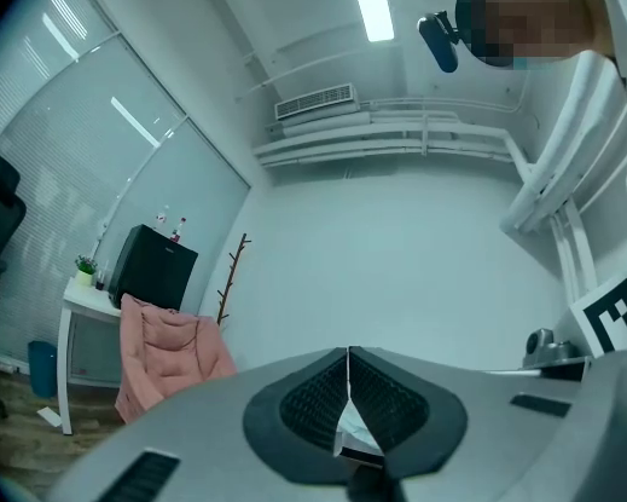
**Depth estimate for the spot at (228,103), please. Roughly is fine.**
Its depth is about 1.69 meters.

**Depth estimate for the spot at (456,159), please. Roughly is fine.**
Its depth is about 1.54 meters.

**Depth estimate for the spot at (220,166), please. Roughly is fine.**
Its depth is about 1.81 meters.

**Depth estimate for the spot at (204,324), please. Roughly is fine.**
Its depth is about 1.08 meters.

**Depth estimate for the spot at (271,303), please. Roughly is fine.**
Its depth is about 1.70 meters.

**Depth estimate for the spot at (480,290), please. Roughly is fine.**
Its depth is about 0.98 meters.

